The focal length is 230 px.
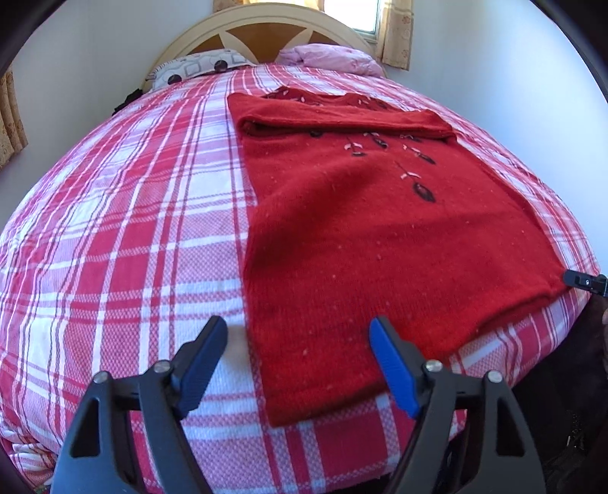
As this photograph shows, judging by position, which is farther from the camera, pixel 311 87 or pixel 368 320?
pixel 311 87

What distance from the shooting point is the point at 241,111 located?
278 millimetres

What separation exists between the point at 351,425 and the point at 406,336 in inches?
2.16

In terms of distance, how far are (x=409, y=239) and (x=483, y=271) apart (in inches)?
2.78

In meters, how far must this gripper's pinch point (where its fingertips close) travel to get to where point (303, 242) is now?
0.048

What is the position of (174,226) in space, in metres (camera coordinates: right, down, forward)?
(-0.097, -0.026, 0.164)

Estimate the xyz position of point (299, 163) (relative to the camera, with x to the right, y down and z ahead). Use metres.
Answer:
(0.003, -0.094, 0.216)

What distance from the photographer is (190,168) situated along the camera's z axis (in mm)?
223

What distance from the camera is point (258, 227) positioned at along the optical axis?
0.133m

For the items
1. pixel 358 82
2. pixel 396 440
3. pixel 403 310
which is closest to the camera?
pixel 396 440

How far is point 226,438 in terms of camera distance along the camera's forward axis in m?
0.083

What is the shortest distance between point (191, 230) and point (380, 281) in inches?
5.37

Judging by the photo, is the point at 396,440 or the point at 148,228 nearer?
the point at 396,440

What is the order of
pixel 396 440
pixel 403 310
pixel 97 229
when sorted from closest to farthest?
pixel 396 440 → pixel 403 310 → pixel 97 229

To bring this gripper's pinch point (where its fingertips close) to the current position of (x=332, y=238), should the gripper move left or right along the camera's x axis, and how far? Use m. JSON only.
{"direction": "right", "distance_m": 0.023}

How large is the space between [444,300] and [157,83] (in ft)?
4.738

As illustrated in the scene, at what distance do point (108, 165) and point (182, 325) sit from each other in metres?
0.329

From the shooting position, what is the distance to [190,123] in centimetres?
32.9

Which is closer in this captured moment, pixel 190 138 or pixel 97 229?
pixel 97 229

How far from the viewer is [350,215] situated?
165 millimetres

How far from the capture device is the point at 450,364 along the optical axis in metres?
0.108

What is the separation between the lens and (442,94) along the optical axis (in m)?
1.374

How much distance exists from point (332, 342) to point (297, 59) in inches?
58.30

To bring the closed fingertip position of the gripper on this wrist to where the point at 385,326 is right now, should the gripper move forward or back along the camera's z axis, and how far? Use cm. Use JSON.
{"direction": "back", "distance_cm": 3.1}

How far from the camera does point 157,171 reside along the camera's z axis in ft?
0.731

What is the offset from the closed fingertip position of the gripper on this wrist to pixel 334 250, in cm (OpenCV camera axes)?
(2.3, -4.0, 1.2)

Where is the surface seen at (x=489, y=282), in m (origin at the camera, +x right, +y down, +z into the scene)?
(0.148, 0.018, 0.133)
